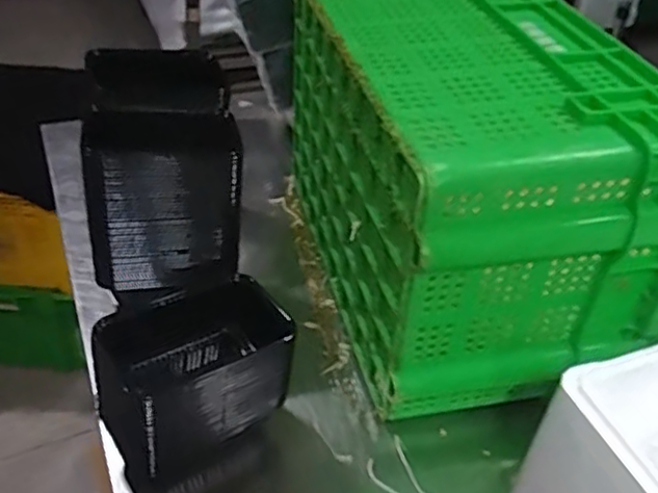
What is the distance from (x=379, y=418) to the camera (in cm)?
81.6

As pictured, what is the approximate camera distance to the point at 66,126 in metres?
1.270

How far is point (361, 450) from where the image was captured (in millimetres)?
836

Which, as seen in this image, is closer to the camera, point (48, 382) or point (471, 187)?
point (471, 187)

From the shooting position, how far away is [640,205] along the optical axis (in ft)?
2.093

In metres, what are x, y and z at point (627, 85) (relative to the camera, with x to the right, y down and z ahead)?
(0.312, -0.168, 0.690)

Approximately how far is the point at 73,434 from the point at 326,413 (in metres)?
1.039

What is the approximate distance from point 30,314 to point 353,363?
3.552ft

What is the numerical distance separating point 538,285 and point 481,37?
31.2 centimetres

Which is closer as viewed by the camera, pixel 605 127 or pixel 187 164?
pixel 605 127

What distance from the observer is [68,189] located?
111.5cm

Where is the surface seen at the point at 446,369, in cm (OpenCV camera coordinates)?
(13.2, 13.8, 75.3)

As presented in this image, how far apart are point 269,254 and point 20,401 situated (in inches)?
34.78

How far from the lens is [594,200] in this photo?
62.9cm

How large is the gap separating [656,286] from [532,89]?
0.256 m

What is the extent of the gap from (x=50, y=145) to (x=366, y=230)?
2.500 ft

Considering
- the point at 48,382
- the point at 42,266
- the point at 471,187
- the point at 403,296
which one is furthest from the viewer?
the point at 48,382

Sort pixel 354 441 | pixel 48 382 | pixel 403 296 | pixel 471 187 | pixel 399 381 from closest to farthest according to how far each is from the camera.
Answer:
1. pixel 471 187
2. pixel 403 296
3. pixel 399 381
4. pixel 354 441
5. pixel 48 382

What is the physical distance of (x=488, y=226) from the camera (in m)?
0.620

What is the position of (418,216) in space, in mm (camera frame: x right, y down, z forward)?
(80, -27, 597)

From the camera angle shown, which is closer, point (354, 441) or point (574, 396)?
point (574, 396)

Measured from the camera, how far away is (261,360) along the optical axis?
2.173ft

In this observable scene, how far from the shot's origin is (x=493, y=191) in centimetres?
59.9
